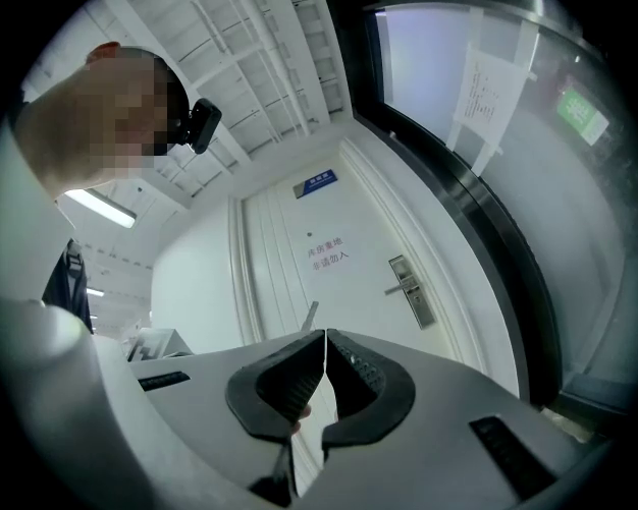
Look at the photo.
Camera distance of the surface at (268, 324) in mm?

approx. 717 mm

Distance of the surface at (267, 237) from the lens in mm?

approx. 890 mm

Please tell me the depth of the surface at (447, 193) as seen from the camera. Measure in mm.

approx. 569 mm

